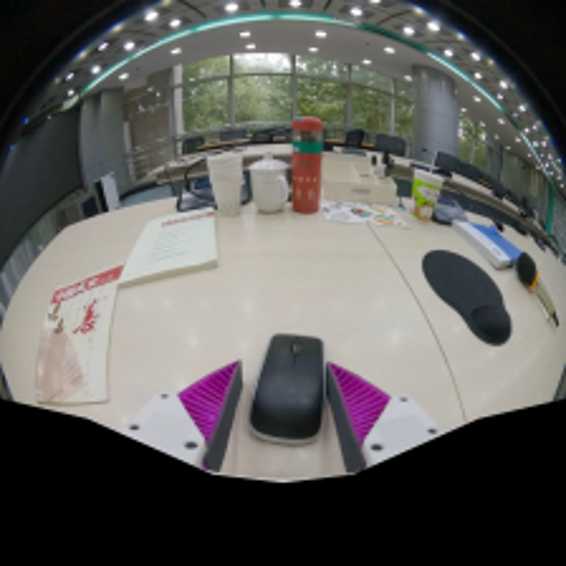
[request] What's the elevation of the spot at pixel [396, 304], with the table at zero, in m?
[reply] Its height is 0.000 m.
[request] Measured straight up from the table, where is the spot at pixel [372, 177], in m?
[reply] Its height is 0.067 m.
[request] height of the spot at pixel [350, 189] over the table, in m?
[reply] It's 0.038 m up.
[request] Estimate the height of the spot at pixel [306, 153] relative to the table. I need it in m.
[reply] Its height is 0.140 m.
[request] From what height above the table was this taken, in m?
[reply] It's 0.197 m up.
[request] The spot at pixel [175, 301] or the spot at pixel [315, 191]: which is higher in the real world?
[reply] It's the spot at pixel [315, 191].
